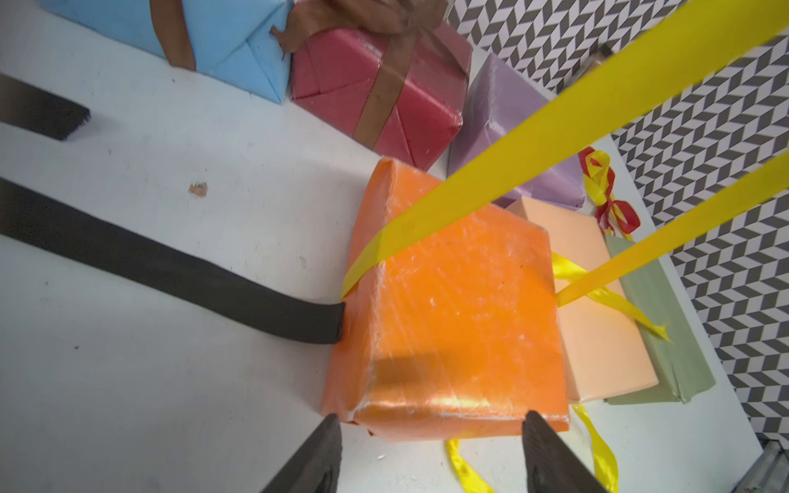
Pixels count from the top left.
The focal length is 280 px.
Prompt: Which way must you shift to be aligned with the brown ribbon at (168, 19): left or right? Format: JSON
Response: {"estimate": "left"}

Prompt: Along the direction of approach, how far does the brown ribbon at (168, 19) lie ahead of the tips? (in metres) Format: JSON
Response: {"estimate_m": 0.163}

